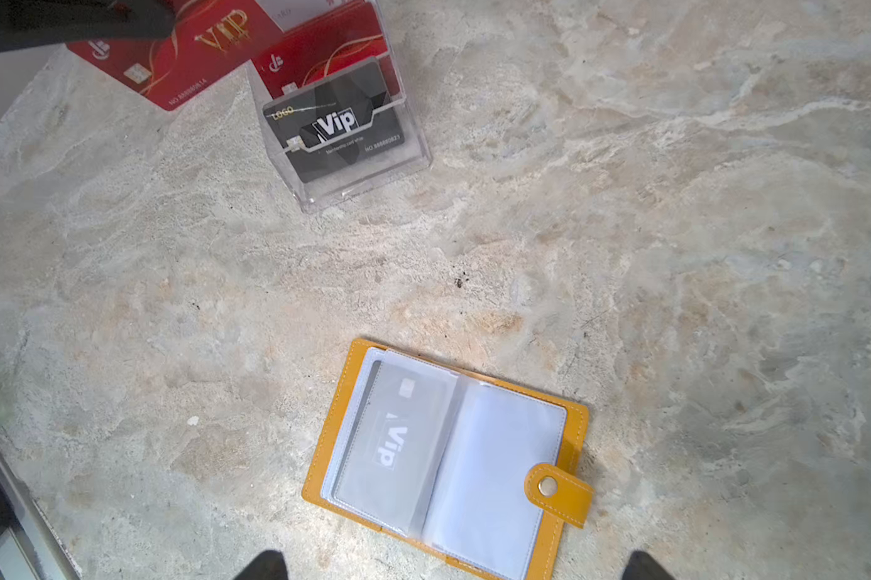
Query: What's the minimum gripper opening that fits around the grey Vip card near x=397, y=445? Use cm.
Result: 5.9 centimetres
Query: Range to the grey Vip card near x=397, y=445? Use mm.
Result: 264 millimetres
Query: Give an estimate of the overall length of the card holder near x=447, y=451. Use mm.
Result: 167 millimetres
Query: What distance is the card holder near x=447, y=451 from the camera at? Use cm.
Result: 25.6 centimetres
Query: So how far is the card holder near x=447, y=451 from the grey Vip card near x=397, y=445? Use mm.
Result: 32 millimetres
